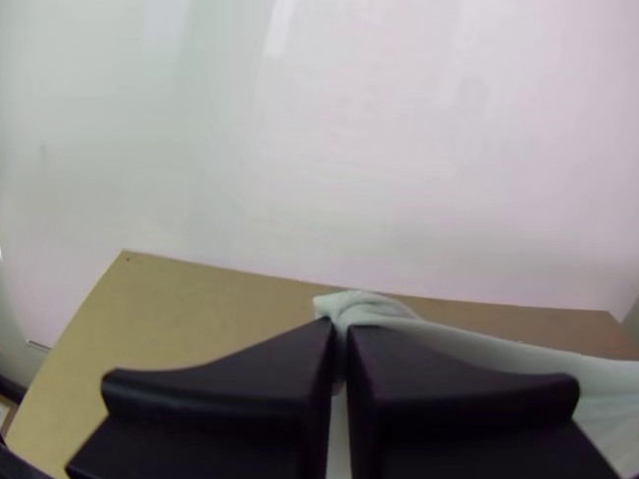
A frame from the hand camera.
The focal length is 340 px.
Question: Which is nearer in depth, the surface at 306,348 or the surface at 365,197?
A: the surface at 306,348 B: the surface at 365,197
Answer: A

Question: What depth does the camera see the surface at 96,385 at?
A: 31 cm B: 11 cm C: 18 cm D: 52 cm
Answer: A

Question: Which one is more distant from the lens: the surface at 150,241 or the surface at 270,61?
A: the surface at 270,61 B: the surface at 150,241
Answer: B

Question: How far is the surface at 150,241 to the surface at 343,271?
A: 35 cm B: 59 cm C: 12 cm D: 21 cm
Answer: A

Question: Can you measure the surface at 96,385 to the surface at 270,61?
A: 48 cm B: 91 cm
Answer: A

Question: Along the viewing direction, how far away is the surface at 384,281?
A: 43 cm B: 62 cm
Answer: B

